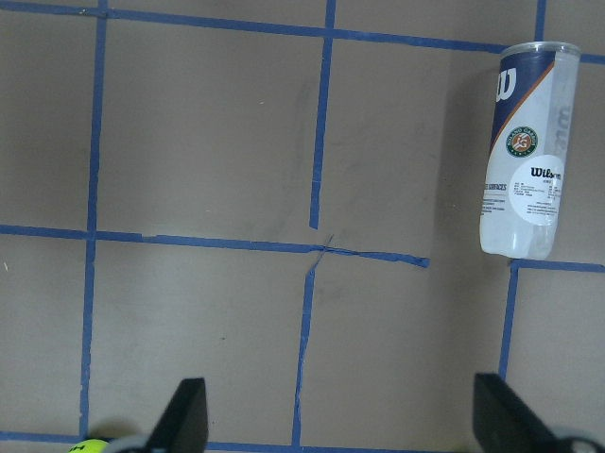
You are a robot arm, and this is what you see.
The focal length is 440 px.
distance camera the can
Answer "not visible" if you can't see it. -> 43.3cm
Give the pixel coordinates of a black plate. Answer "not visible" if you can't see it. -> not visible
